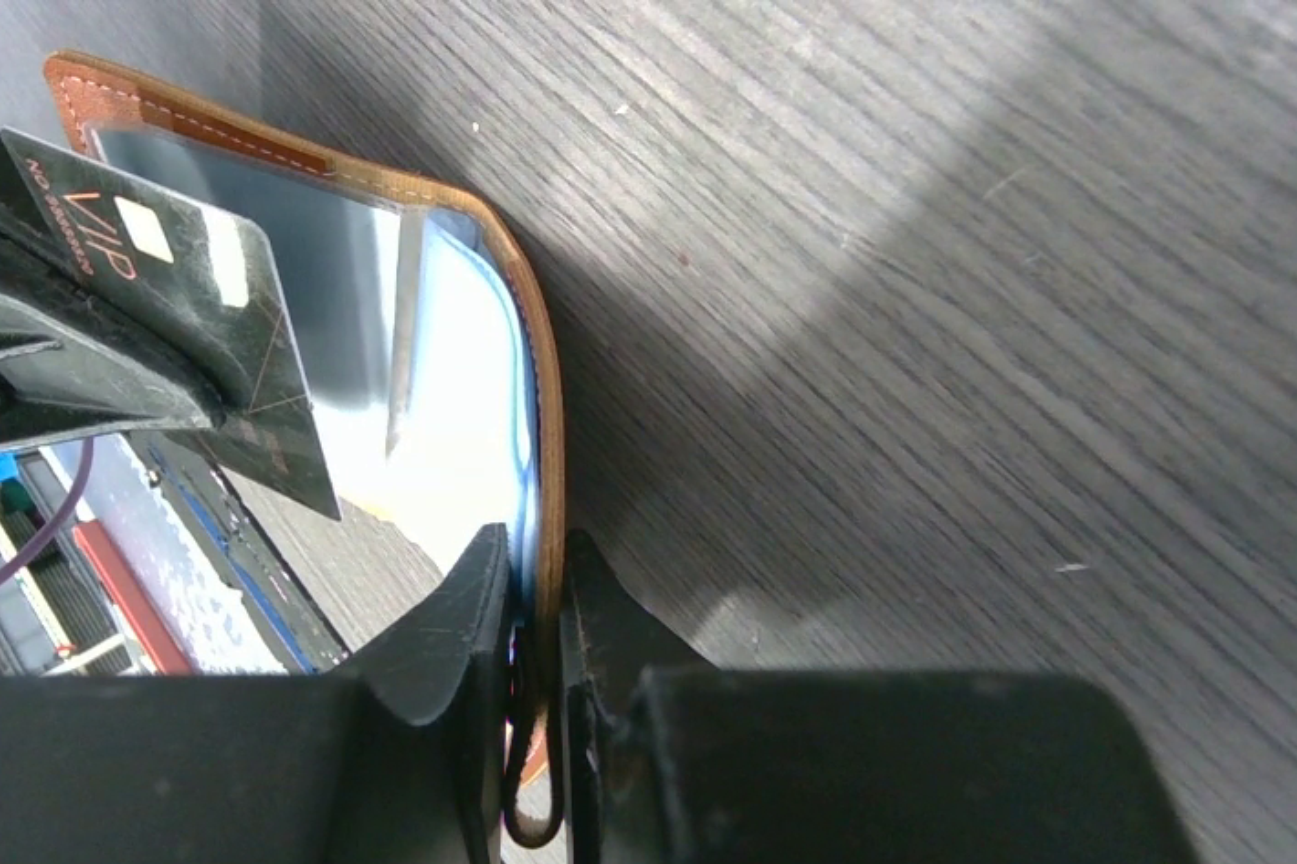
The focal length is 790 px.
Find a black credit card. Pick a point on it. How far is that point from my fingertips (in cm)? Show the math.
Where the fingertips would meet: pixel (531, 544), depth ~ 14.9 cm
Black credit card: pixel (172, 256), depth ~ 13.8 cm
Ahead = object depth - fingertip depth = 13.8 - 14.9 = -1.1 cm
Right of the fingertips ~ -6.3 cm
Down from the fingertips ~ -5.2 cm
Total distance = sqrt(ahead**2 + right**2 + down**2) = sqrt((-1.1)**2 + (-6.3)**2 + (-5.2)**2) = 8.2 cm
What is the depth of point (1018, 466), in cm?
8.9
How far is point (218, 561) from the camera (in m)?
0.426
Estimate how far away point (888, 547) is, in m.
0.107
